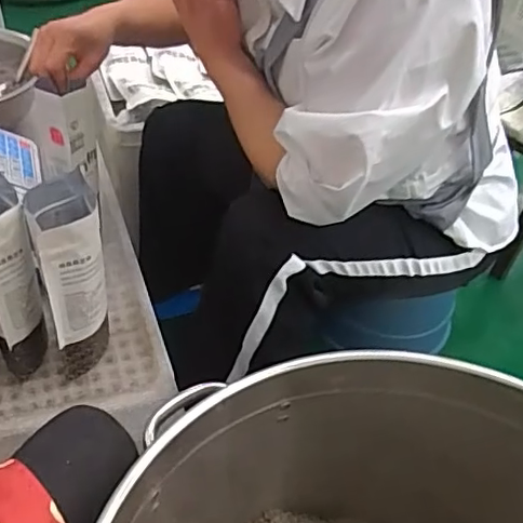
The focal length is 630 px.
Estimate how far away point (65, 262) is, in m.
0.643
